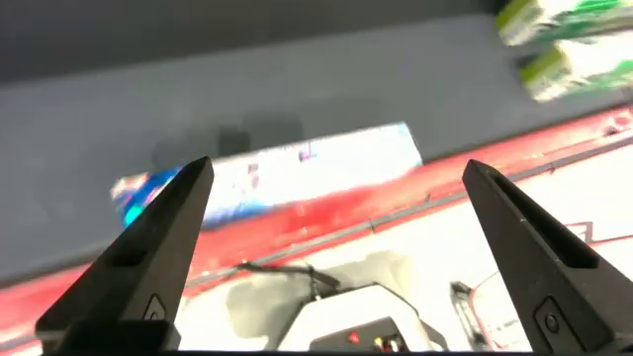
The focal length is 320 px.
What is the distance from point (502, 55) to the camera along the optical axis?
34.7cm

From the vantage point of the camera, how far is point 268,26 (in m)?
0.305

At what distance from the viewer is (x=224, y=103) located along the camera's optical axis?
0.898 ft

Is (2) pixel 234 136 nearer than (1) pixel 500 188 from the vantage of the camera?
No

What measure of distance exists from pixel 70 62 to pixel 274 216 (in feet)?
0.675

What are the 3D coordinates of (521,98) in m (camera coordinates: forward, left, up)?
(0.334, -0.210, 0.089)

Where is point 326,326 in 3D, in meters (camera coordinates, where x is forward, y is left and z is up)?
(0.194, -0.006, -0.084)

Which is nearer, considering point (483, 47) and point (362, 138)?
point (362, 138)

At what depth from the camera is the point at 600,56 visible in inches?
11.64

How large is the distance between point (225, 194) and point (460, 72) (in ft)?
0.861

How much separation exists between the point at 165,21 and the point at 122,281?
0.287 meters

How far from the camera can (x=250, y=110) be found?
0.276m

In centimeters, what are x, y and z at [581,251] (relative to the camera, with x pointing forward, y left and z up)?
(8.8, -7.1, -1.8)

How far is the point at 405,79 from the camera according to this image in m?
0.313

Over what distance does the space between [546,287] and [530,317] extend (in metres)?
0.013

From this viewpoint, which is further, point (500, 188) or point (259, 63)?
point (259, 63)

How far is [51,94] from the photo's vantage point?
9.91 inches

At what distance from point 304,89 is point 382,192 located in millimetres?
115

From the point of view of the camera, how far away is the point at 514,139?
321mm

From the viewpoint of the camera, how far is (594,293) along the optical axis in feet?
0.246

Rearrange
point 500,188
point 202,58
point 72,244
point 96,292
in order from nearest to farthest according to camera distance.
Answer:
1. point 96,292
2. point 500,188
3. point 72,244
4. point 202,58

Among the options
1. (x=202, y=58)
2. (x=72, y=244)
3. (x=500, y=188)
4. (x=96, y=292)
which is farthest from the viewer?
(x=202, y=58)

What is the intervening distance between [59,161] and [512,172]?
40.1 cm
